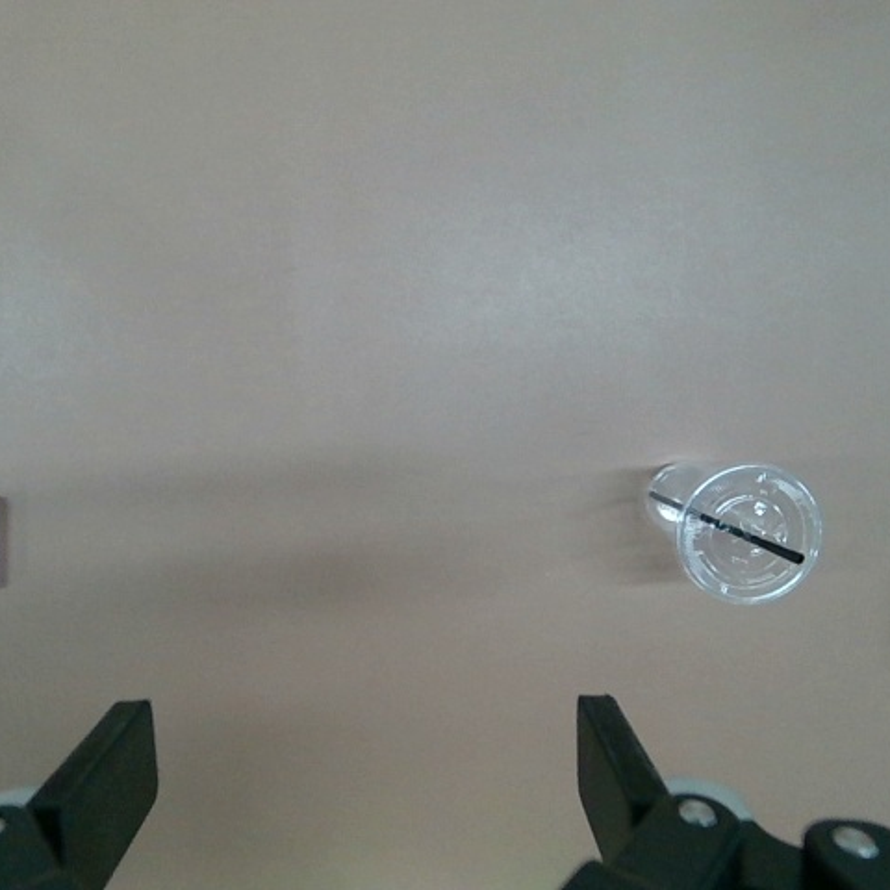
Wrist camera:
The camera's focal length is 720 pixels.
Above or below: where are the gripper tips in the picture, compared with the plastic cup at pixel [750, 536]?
Below.
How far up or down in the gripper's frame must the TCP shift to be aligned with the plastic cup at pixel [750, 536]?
Down by 0.038 m.
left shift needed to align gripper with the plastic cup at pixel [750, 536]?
No.
